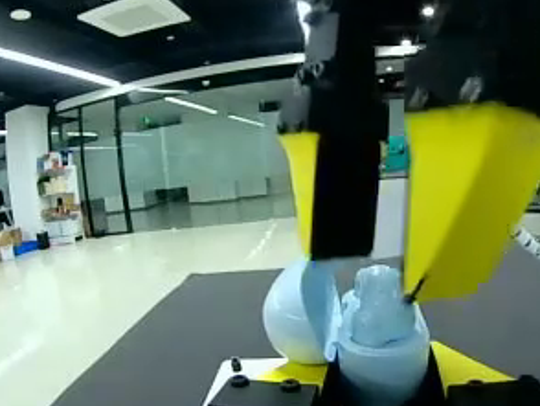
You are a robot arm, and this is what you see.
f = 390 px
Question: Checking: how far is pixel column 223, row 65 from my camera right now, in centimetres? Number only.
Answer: 511

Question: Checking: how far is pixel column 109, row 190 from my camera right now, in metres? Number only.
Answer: 5.62

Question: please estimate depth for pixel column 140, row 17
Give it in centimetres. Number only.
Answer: 331

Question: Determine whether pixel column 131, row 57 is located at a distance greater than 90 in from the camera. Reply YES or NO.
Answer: YES.

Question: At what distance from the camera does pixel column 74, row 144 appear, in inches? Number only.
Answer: 226

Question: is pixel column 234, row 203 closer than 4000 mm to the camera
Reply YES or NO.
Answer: NO.

